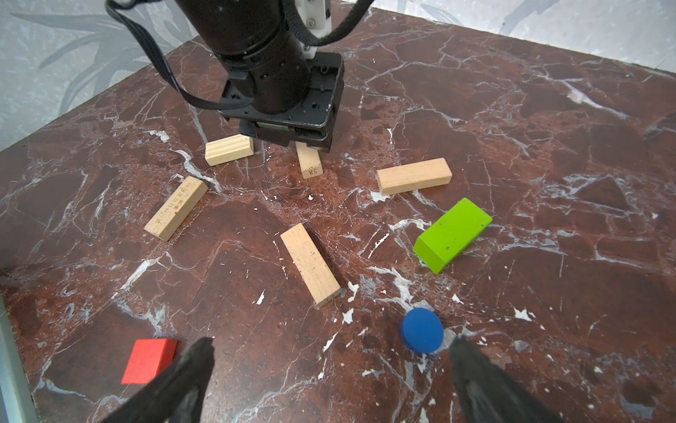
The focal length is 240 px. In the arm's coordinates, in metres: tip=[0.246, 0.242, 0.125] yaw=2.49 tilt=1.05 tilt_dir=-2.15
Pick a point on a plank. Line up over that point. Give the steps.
Plank: at (426, 173)
Where the gripper would land: (344, 365)
Offset right in the picture ≈ 0.097 m
Offset up in the picture ≈ 0.165 m
Picture right, in the arm's axes = (cos(yaw), sin(yaw)) = (cos(2.49), sin(2.49)) = (-0.795, 0.606)
Picture up, in the arm's axes = (-sin(yaw), cos(yaw)) = (-0.606, -0.795)
Move = offset right * picture right + offset up * picture up = 0.097 * (-0.795, 0.606) + 0.165 * (-0.606, -0.795) = (-0.177, -0.072) m
Goal = tip + move = (0.246, 0.242) + (-0.177, -0.072) = (0.069, 0.170) m
Length of the move = sqrt((-0.177)^2 + (-0.072)^2) = 0.191 m
Lined up before the move (within 0.02 m)? 0.191 >= 0.02, so no
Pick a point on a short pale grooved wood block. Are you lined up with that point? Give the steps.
Short pale grooved wood block: at (163, 225)
Where the gripper would land: (344, 365)
Offset right in the picture ≈ -0.194 m
Offset up in the picture ≈ 0.127 m
Picture right, in the arm's axes = (cos(yaw), sin(yaw)) = (cos(2.49), sin(2.49)) = (-0.795, 0.606)
Picture up, in the arm's axes = (-sin(yaw), cos(yaw)) = (-0.606, -0.795)
Move = offset right * picture right + offset up * picture up = -0.194 * (-0.795, 0.606) + 0.127 * (-0.606, -0.795) = (0.077, -0.219) m
Goal = tip + move = (0.246, 0.242) + (0.077, -0.219) = (0.323, 0.023) m
Length of the move = sqrt(0.077^2 + (-0.219)^2) = 0.232 m
Lined up (within 0.02 m)? 0.232 >= 0.02, so no
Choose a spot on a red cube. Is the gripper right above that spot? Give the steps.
Red cube: at (151, 357)
Where the gripper would land: (344, 365)
Offset right in the picture ≈ -0.159 m
Offset up in the picture ≈ 0.007 m
Picture right, in the arm's axes = (cos(yaw), sin(yaw)) = (cos(2.49), sin(2.49)) = (-0.795, 0.606)
Picture up, in the arm's axes = (-sin(yaw), cos(yaw)) = (-0.606, -0.795)
Move = offset right * picture right + offset up * picture up = -0.159 * (-0.795, 0.606) + 0.007 * (-0.606, -0.795) = (0.122, -0.102) m
Goal = tip + move = (0.246, 0.242) + (0.122, -0.102) = (0.368, 0.140) m
Length of the move = sqrt(0.122^2 + (-0.102)^2) = 0.159 m
Lined up (within 0.02 m)? 0.159 >= 0.02, so no
